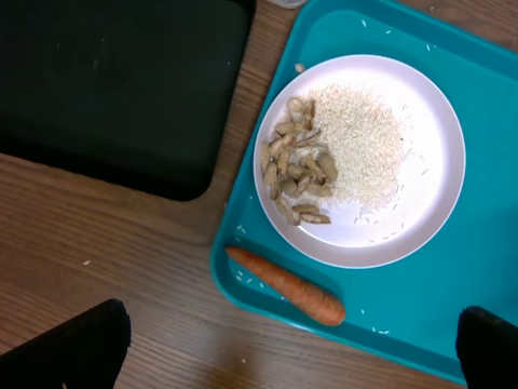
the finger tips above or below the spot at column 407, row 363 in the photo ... above
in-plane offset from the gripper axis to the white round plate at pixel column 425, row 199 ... right by 12.3 centimetres and down by 7.6 centimetres
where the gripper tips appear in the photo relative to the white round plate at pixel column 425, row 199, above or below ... below
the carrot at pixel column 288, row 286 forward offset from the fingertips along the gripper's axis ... 18.0 centimetres
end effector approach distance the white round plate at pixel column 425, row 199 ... 22.3 centimetres
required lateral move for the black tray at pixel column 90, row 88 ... left
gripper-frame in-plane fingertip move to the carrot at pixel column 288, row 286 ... left by 0.5 centimetres and down by 14.3 centimetres
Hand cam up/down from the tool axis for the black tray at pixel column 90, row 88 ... up
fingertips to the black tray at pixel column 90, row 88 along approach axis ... 25.0 centimetres
